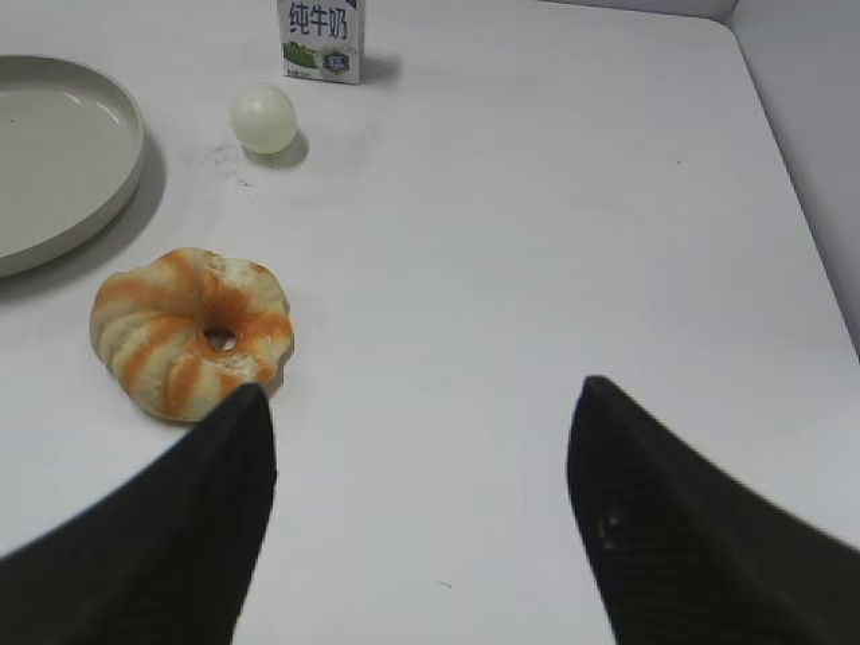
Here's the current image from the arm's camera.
How much space is there between your fingertips and the croissant located at x=192, y=332?
=> approximately 0.260 metres
